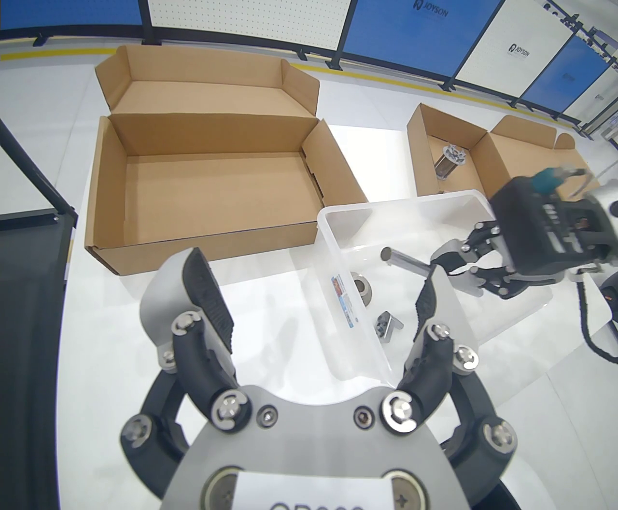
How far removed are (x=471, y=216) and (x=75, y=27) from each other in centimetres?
229.8

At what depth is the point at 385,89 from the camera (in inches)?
71.89

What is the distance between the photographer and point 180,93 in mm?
398

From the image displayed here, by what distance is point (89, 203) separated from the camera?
23.1cm

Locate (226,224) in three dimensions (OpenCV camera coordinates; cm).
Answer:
(-11.2, -4.7, 33.5)

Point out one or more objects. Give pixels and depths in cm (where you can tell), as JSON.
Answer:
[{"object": "rod", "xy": [406, 261]}, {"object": "bracket", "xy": [388, 326], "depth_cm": 29.5}, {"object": "flange", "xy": [362, 289]}]

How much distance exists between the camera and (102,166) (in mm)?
258

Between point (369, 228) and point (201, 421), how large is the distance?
31.1cm

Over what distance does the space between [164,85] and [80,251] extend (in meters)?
0.344

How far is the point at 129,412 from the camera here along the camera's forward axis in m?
0.218

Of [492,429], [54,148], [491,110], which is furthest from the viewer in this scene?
[491,110]

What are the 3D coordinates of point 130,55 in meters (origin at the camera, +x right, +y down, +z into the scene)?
(-0.314, -0.363, 0.381)

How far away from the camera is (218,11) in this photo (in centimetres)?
134.8

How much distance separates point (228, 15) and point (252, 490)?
84.40 inches

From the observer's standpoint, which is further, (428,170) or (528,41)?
(528,41)

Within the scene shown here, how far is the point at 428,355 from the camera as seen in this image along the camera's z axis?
76 millimetres

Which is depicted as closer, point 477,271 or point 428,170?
point 477,271

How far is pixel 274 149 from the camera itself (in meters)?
0.416
